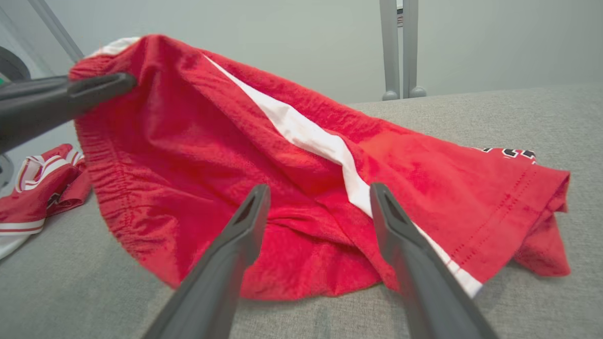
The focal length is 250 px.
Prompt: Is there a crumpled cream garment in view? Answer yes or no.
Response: No

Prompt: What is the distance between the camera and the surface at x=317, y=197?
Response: About 19.5 cm.

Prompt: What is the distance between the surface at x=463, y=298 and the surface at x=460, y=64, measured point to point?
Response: That's roughly 67.6 cm.

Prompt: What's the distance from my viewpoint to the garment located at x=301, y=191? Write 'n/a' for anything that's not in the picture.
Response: Depth: 19.8 cm.

